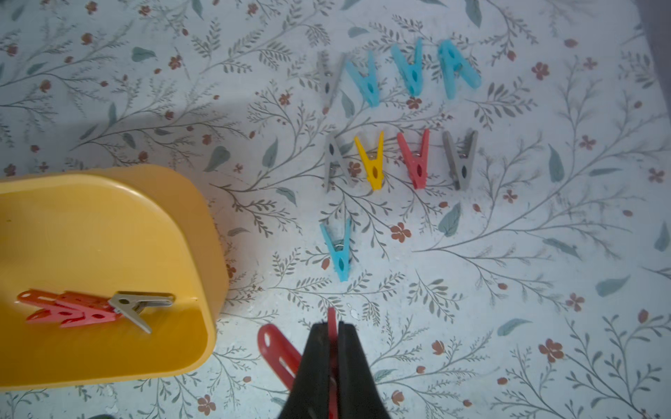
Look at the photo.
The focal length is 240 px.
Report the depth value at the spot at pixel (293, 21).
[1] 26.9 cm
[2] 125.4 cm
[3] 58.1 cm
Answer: [1] 26.9 cm
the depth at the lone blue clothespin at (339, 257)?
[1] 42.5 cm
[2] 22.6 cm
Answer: [2] 22.6 cm
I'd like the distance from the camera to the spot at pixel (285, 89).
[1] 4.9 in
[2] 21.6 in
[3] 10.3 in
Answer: [3] 10.3 in
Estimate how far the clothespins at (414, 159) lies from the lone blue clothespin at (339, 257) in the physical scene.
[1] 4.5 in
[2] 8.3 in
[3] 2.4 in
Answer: [1] 4.5 in
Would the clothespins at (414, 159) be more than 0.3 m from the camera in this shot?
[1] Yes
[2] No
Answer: [2] No
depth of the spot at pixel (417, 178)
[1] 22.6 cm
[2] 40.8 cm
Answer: [1] 22.6 cm
